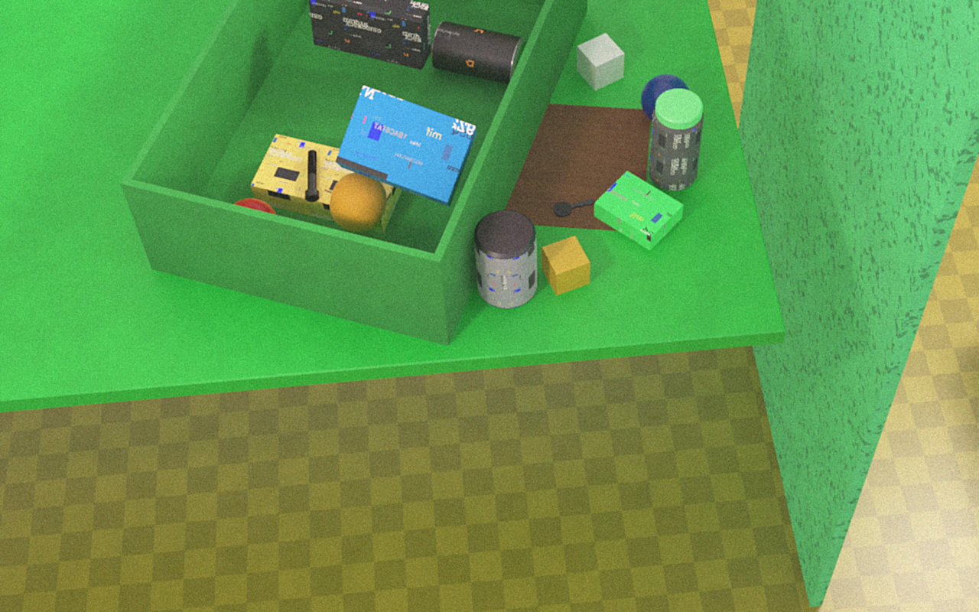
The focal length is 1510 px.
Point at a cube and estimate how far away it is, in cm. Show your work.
Position in the image: (565, 265)
Opposite edges: (557, 241), (574, 288)
Size in the image = sqrt((574 - 557)**2 + (288 - 241)**2) = 50 px
Real size ~ 6.1 cm
Distance = focal length * real size / size in the image = 1510 * 6.1 / 50 = 184.2 cm
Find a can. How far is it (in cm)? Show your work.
Position in the image: (505, 258)
Opposite edges: (504, 209), (507, 307)
Size in the image = sqrt((507 - 504)**2 + (307 - 209)**2) = 98 px
Real size ~ 12.4 cm
Distance = focal length * real size / size in the image = 1510 * 12.4 / 98 = 191.1 cm
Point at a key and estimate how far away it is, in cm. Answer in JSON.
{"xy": [567, 207], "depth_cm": 194.9}
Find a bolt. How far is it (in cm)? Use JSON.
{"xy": [311, 177], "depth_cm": 192.5}
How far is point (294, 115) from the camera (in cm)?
206.1
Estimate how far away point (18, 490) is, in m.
2.680
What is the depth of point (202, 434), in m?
2.733
